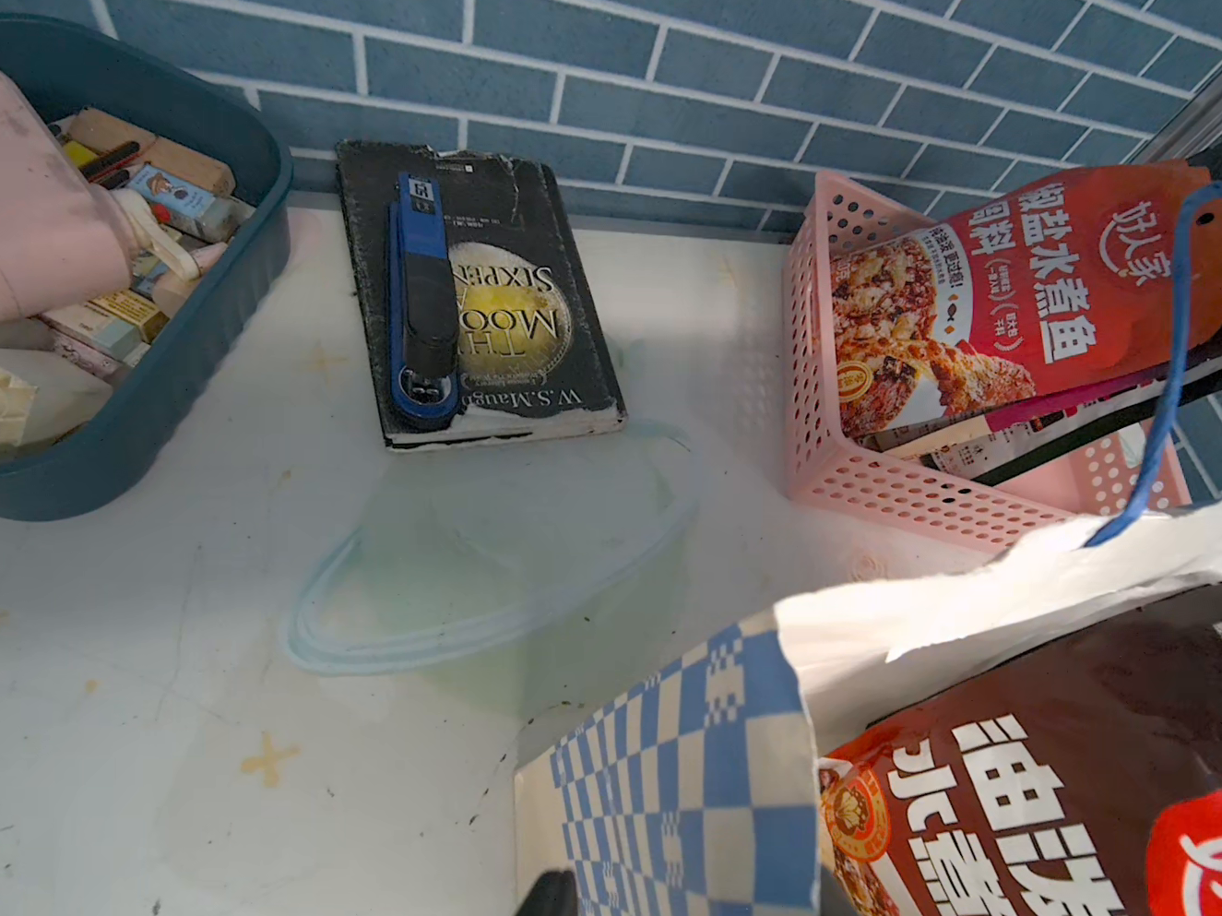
The horizontal direction the pink perforated basket near (842, 476) must move in the image to reach the black book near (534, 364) is left.
If the black book were picked up and set down at the red-and-brown packet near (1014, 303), it would have traveled across the image to the right.
Sliding the pink perforated basket near (842, 476) over to the red-and-brown packet would move it in the image in this vertical direction: up.
